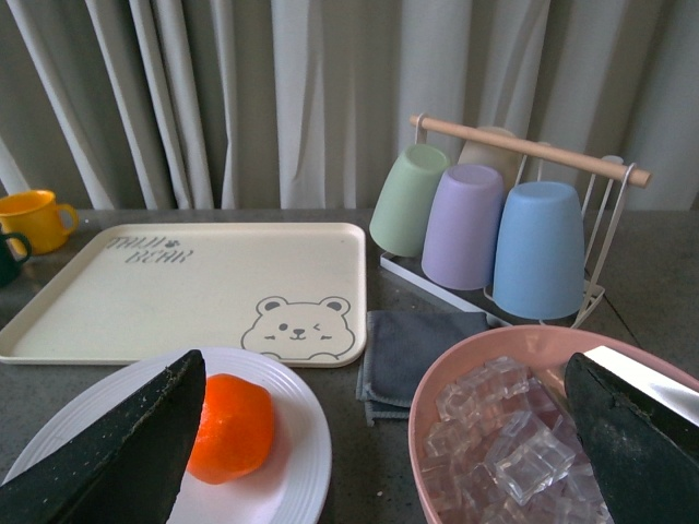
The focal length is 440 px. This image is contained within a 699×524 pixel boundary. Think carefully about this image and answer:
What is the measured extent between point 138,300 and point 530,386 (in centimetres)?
42.8

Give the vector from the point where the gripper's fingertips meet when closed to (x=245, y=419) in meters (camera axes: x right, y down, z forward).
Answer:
(-0.077, 0.079, 0.188)

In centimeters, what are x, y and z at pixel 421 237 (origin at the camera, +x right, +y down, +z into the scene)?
(7.5, -3.1, 46.1)

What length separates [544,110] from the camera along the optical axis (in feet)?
1.974

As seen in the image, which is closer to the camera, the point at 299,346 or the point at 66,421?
the point at 66,421

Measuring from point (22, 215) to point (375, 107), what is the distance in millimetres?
496

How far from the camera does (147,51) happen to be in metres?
0.556

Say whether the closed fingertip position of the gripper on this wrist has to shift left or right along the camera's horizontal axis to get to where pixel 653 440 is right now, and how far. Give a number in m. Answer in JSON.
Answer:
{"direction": "right", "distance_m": 0.045}

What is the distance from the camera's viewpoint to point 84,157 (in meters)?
0.655

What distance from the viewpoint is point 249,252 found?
0.590 meters

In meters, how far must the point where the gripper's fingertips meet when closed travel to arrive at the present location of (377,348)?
0.324

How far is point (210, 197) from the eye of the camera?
701 mm

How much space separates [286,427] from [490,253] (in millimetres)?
235

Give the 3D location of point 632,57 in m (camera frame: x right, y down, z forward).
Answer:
(0.379, -0.281, 0.577)

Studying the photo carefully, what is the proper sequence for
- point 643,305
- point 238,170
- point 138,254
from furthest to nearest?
1. point 238,170
2. point 138,254
3. point 643,305

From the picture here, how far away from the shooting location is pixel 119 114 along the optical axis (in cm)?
63.7

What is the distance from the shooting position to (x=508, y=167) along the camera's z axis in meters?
0.471

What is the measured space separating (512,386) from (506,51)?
0.432 metres

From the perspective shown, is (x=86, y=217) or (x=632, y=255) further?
(x=86, y=217)

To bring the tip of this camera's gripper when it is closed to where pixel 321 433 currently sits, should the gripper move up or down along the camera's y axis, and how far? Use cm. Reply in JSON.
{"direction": "down", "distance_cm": 9.8}

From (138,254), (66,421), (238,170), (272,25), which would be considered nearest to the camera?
(66,421)

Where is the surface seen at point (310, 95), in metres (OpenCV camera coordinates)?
(-0.053, -0.231, 0.584)

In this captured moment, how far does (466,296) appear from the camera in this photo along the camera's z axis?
48.1 cm

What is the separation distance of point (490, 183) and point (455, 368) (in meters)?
0.167

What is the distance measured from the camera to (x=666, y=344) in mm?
434

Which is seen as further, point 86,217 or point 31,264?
point 86,217

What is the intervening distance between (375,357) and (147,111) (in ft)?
1.609
